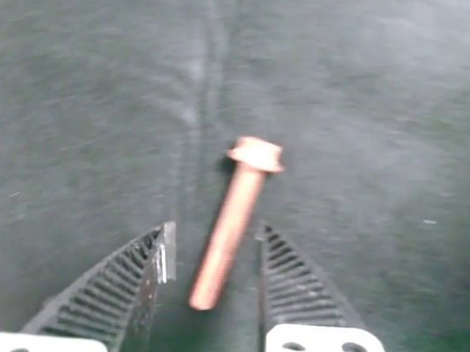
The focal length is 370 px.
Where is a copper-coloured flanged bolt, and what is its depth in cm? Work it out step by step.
Position in the image: (236, 218)
Edge pixels: (220, 293), (261, 139)
Apparent size = sqrt((261 - 220)^2 + (293 - 139)^2) = 159 px
Real size ≈ 6.8 cm
Distance from the camera = focal length * real size / apparent size = 370 * 6.8 / 159 = 15.8 cm
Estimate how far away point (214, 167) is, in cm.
15.4
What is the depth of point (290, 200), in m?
0.148
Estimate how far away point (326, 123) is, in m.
0.143
